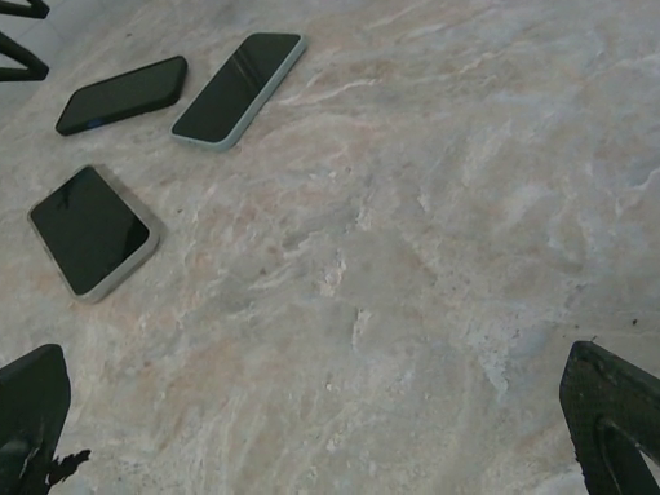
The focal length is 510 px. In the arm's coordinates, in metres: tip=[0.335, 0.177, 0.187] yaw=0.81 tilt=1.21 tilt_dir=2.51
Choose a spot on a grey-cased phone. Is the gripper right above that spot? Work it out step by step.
Grey-cased phone: at (94, 230)
Where the gripper would land: below the image
Offset right in the image ≈ -0.243 m
Offset up in the image ≈ 0.205 m
Image right, in the arm's axes = (cos(yaw), sin(yaw)) = (cos(0.81), sin(0.81)) = (0.689, 0.724)
Image up, in the arm's axes = (-sin(yaw), cos(yaw)) = (-0.724, 0.689)
Move = offset right · image right + offset up · image up = -0.243 · (0.689, 0.724) + 0.205 · (-0.724, 0.689) = (-0.316, -0.035) m
Target = tip + move = (0.335, 0.177) + (-0.316, -0.035) = (0.019, 0.142) m
Length of the move = √((-0.316)² + (-0.035)²) = 0.318 m
Lined up (within 0.02 m)? 0.318 ≥ 0.02, so no
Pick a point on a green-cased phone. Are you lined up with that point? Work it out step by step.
Green-cased phone: at (239, 88)
Where the gripper would land: below the image
Offset right in the image ≈ -0.128 m
Offset up in the image ≈ 0.341 m
Image right, in the arm's axes = (cos(yaw), sin(yaw)) = (cos(0.81), sin(0.81)) = (0.689, 0.724)
Image up, in the arm's axes = (-sin(yaw), cos(yaw)) = (-0.724, 0.689)
Move = offset right · image right + offset up · image up = -0.128 · (0.689, 0.724) + 0.341 · (-0.724, 0.689) = (-0.335, 0.142) m
Target = tip + move = (0.335, 0.177) + (-0.335, 0.142) = (0.000, 0.319) m
Length of the move = √((-0.335)² + 0.142²) = 0.364 m
Lined up (within 0.02 m)? 0.364 ≥ 0.02, so no
